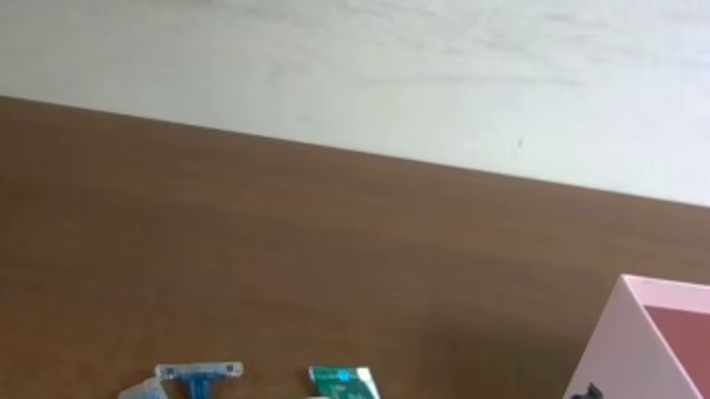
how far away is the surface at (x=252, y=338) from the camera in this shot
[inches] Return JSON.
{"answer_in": 15.1}
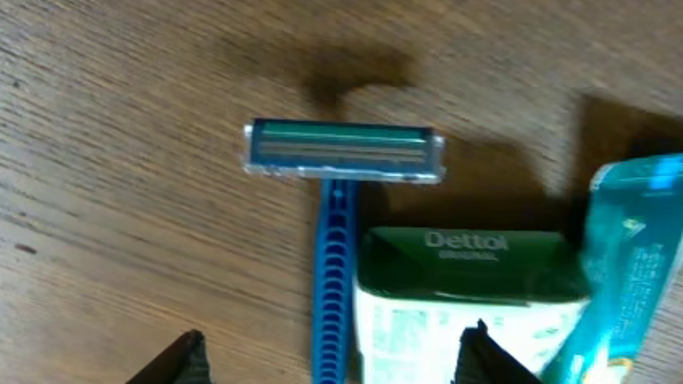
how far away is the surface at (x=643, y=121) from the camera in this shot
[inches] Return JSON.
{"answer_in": 5.0}
